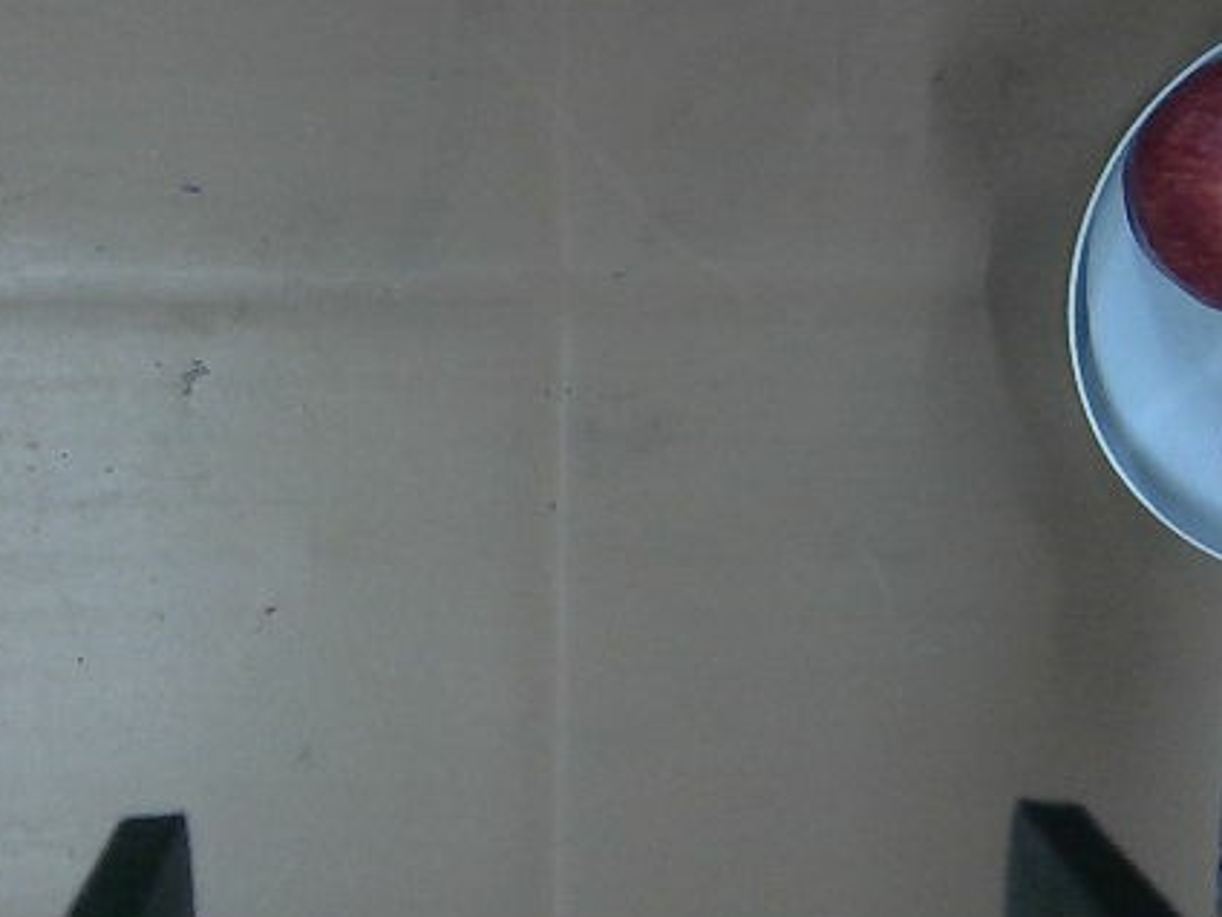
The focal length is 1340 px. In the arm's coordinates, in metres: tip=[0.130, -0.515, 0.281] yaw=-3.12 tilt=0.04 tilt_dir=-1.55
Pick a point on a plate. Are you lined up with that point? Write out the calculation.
Plate: pixel (1157, 356)
Going straight down, the gripper lands at: (537, 485)
Gap right in the image ~ 0.198 m
Gap up in the image ~ 0.039 m
Image right, in the arm's axes = (cos(yaw), sin(yaw)) = (cos(-3.12), sin(-3.12)) = (-1.000, -0.022)
Image up, in the arm's axes = (-sin(yaw), cos(yaw)) = (0.022, -1.000)
Move = gap right * image right + gap up * image up = 0.198 * (-1.000, -0.022) + 0.039 * (0.022, -1.000) = (-0.197, -0.043) m
New position = tip + move = (0.130, -0.515) + (-0.197, -0.043) = (-0.067, -0.558) m
Length of the move = sqrt((-0.197)**2 + (-0.043)**2) = 0.202 m
Lined up (within 0.02 m)? 0.202 >= 0.02, so no
